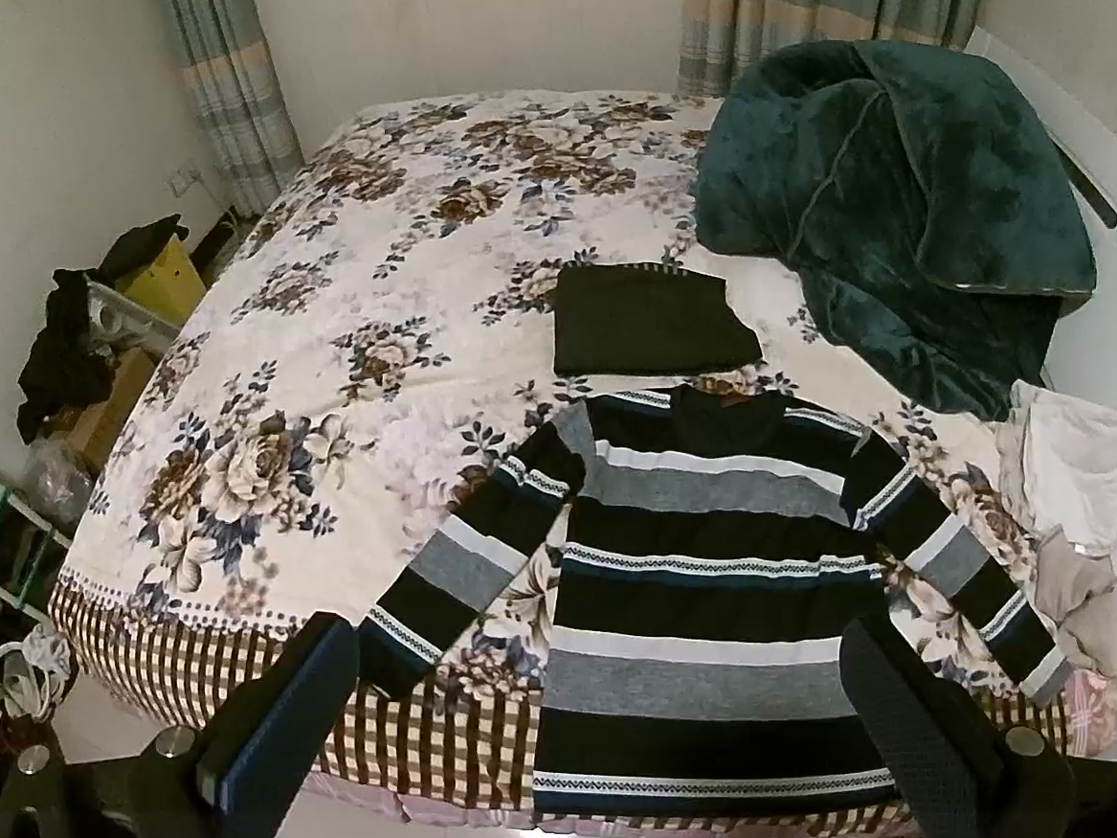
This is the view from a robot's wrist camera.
<question>relative to the folded dark garment at [651, 321], is the striped sweater at [689, 579] down or up in the photo</question>
<answer>down</answer>
<question>Is the folded dark garment at [651, 321] too wide for fingers limited to a 63 centimeters opening?</question>
<answer>nope</answer>
